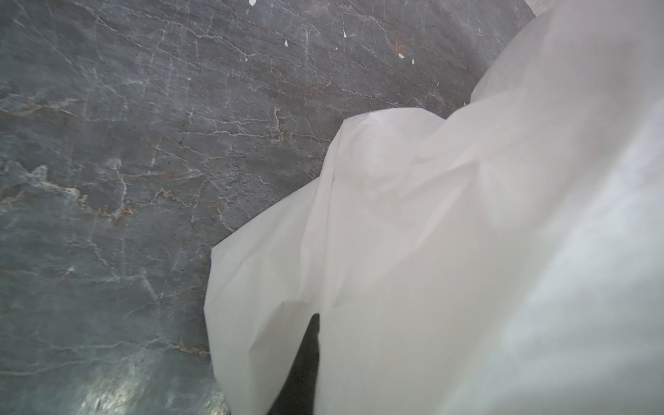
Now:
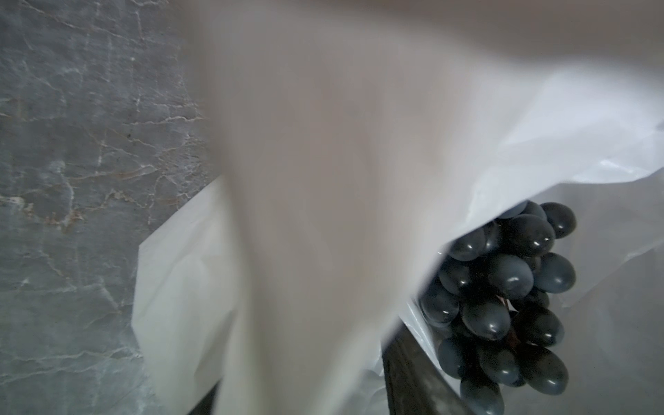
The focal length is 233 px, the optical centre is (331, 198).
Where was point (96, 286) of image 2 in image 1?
[138, 277]
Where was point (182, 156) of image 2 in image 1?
[225, 164]
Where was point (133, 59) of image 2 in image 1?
[189, 79]
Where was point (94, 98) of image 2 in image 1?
[153, 108]
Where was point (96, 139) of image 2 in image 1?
[151, 143]
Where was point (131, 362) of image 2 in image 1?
[165, 353]
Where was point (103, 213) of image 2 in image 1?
[152, 209]
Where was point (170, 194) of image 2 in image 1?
[212, 196]
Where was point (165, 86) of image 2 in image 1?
[214, 104]
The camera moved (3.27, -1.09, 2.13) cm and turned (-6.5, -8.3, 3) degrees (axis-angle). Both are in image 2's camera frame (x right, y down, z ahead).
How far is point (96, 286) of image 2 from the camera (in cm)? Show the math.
In image 1: (138, 277)
Lens distortion: small
Without the rotation = (138, 277) rotated by (6.5, 8.3, -3) degrees = (197, 250)
Shift in x = 197 − 96 = 101 px
Pixels from centre = 197 − 331 = -134 px
Depth = (focal length × move right − pixels from centre × move ahead) ÷ shift = (233 × 3.27 − (-134) × 2.13) ÷ 101 = (761.91 − (-285.42)) ÷ 101 = 1047.33 ÷ 101 = 10.4 cm
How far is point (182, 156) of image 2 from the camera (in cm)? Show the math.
In image 1: (225, 164)
Lens distortion: small
Without the rotation = (225, 164) rotated by (6.5, 8.3, -3) degrees = (259, 144)
Shift in x = 259 − 182 = 77 px
Pixels from centre = 259 − 331 = -72 px
Depth = (focal length × move right − pixels from centre × move ahead) ÷ shift = (233 × 3.27 − (-72) × 2.13) ÷ 77 = (761.91 − (-153.36)) ÷ 77 = 915.27 ÷ 77 = 11.9 cm
